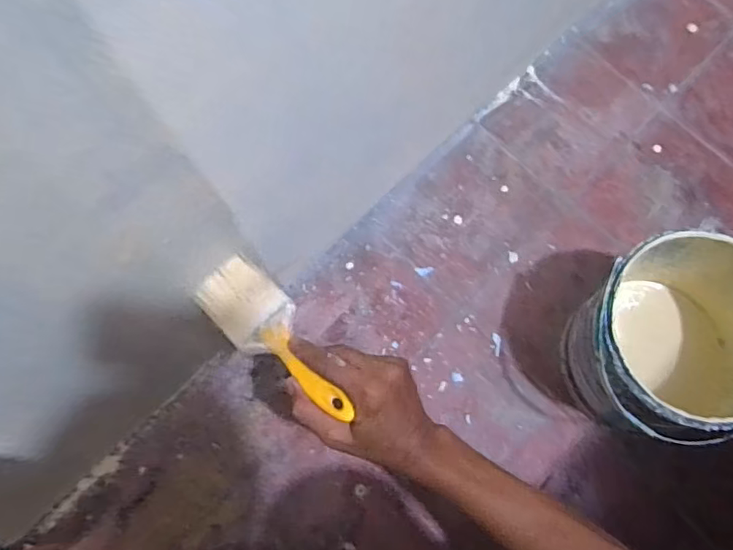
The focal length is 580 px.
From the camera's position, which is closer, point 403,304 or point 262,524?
point 262,524

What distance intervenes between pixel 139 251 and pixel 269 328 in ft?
0.394

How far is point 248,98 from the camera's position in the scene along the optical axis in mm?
423

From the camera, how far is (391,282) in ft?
2.288

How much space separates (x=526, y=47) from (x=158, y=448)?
0.654m

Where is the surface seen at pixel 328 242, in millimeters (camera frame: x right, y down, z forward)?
(-41, -38, 699)

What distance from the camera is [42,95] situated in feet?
1.025

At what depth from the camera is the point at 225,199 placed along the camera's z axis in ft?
1.611

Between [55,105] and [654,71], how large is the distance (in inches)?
28.04

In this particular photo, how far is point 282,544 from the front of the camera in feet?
2.039

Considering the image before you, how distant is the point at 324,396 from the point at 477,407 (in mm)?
250

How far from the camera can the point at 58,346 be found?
478 millimetres

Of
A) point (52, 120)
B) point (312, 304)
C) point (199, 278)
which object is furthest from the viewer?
point (312, 304)

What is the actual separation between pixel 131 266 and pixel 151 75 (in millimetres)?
164

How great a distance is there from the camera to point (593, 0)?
761 mm

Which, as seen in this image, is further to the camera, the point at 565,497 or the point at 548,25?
the point at 548,25

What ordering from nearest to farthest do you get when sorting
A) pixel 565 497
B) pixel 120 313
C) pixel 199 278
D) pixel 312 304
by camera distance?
pixel 120 313 < pixel 199 278 < pixel 565 497 < pixel 312 304

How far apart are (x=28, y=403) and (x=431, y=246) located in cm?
42.3

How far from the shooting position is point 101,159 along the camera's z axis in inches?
14.37

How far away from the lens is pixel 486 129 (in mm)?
743

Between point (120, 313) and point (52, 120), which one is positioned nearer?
point (52, 120)

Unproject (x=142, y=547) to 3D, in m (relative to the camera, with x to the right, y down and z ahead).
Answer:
(-0.225, 0.281, 0.631)

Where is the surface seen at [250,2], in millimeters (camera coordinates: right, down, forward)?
(-65, -160, 359)
